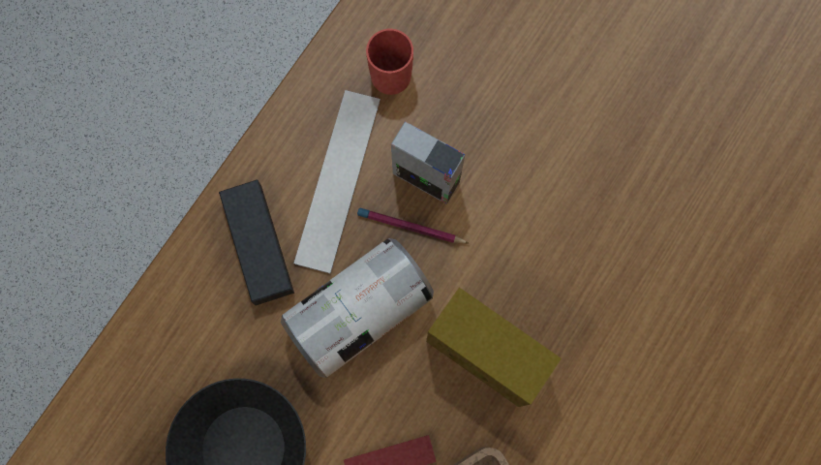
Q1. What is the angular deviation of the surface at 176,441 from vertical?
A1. ~31°

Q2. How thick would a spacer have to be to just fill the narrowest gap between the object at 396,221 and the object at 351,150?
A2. ~0.4in

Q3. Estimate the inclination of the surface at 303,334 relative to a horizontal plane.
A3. ~7°

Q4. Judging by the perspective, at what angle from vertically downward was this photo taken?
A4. ~12°

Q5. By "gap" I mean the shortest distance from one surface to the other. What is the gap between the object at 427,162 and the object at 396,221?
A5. ~1.0in

